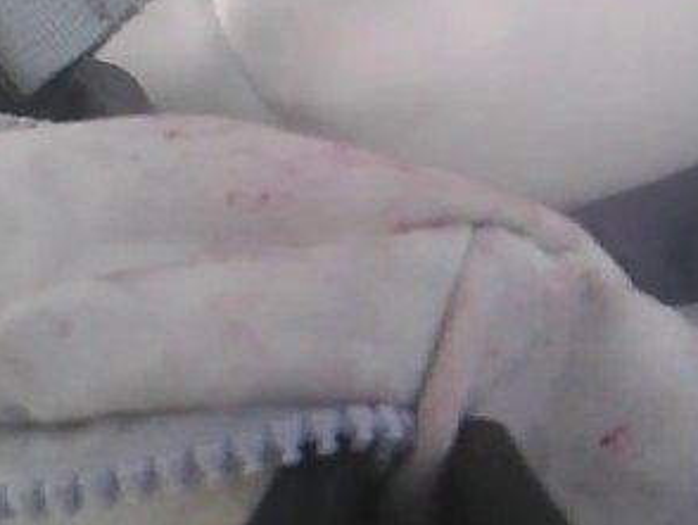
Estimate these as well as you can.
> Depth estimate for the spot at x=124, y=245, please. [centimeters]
approximately 12.5 cm
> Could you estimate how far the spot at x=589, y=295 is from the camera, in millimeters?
approximately 124 mm
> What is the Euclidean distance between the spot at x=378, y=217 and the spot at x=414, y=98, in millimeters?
approximately 100 mm
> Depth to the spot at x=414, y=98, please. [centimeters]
approximately 22.0 cm
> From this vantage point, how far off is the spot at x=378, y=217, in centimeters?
approximately 12.3 cm
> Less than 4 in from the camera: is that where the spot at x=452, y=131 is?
no
